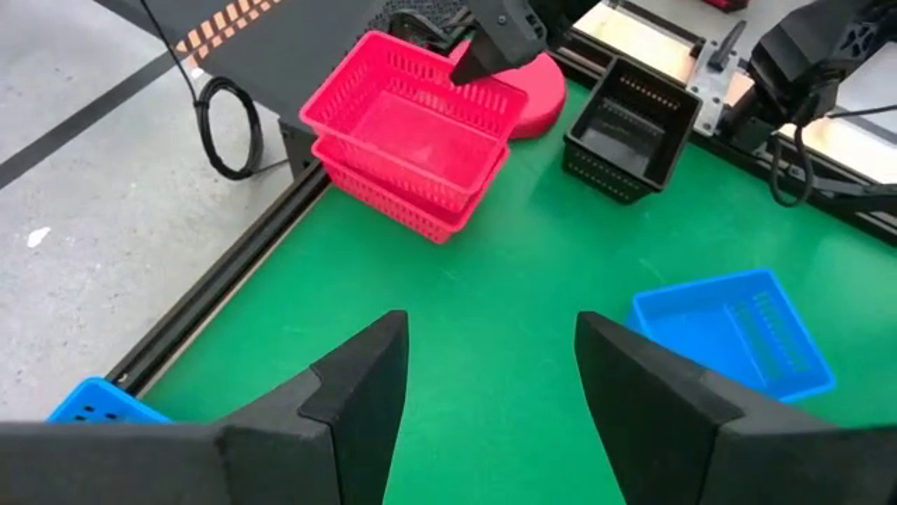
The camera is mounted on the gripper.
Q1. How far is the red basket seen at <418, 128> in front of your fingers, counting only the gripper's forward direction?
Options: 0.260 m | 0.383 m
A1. 0.383 m

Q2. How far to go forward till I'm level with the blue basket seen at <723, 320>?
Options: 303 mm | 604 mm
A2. 303 mm

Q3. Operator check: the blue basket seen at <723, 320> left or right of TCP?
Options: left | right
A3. right

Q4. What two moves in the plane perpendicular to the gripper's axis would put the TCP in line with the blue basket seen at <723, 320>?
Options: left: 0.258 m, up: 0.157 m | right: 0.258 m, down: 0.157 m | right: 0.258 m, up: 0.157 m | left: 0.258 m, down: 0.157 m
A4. right: 0.258 m, down: 0.157 m

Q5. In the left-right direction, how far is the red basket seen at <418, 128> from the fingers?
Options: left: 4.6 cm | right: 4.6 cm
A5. left: 4.6 cm

